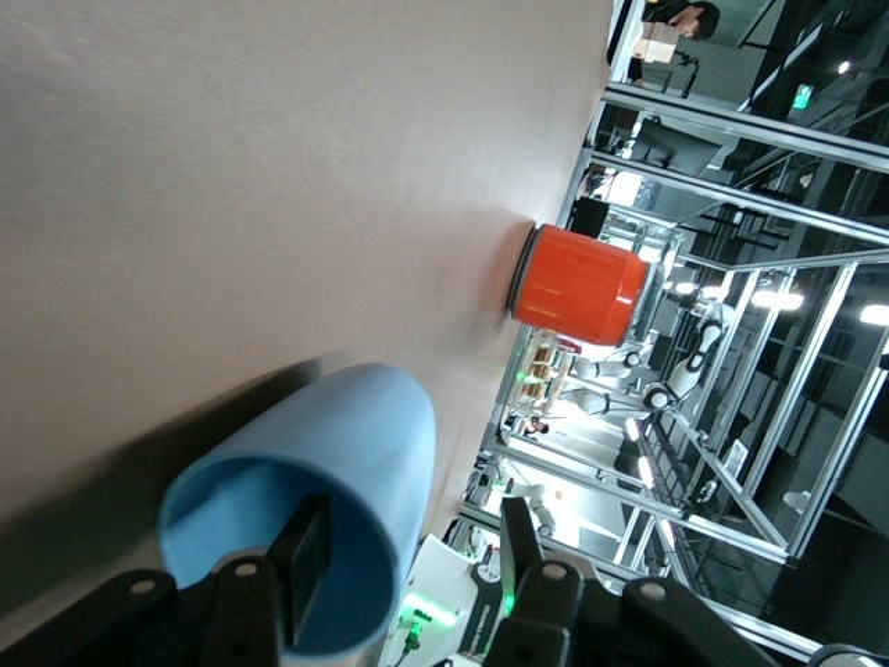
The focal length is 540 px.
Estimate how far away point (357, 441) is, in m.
0.169
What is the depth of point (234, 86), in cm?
13.6
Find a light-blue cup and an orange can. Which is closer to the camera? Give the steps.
Light-blue cup: at (350, 438), depth ~ 16.7 cm
Orange can: at (578, 285), depth ~ 87.1 cm
Compare the depths: 16.7 < 87.1
Answer: light-blue cup
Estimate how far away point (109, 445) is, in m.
0.136
